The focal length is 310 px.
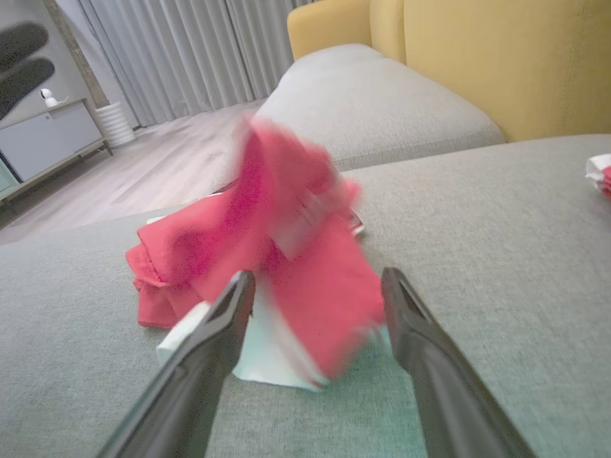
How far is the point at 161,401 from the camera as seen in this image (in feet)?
0.202

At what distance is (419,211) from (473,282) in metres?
0.091

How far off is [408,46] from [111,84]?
3.178 m

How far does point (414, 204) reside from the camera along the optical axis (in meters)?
0.277

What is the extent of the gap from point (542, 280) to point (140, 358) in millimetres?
253

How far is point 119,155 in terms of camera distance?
274.3cm

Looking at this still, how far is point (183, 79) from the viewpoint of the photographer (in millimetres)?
3462

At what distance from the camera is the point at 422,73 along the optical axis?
43.09 inches

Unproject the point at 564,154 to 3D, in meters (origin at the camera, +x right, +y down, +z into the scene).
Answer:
(0.263, -0.076, 0.313)

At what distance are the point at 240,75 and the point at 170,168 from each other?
6.015 ft

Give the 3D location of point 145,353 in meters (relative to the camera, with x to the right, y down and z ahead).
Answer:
(-0.105, 0.081, 0.202)

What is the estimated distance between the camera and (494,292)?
0.585 feet

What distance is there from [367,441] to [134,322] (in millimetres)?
184

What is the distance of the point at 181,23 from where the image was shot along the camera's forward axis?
3.209 m

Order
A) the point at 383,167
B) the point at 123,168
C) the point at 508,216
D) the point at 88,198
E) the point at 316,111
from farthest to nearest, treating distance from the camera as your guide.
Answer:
the point at 123,168
the point at 88,198
the point at 316,111
the point at 383,167
the point at 508,216

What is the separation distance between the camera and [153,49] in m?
3.343

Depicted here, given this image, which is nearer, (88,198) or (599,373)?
(599,373)

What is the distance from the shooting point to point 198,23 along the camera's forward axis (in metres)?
3.194

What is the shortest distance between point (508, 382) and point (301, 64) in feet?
6.588

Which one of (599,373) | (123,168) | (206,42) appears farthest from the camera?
(206,42)

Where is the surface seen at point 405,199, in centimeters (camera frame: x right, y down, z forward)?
(9.1, -2.7, 28.8)

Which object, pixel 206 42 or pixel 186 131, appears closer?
pixel 186 131
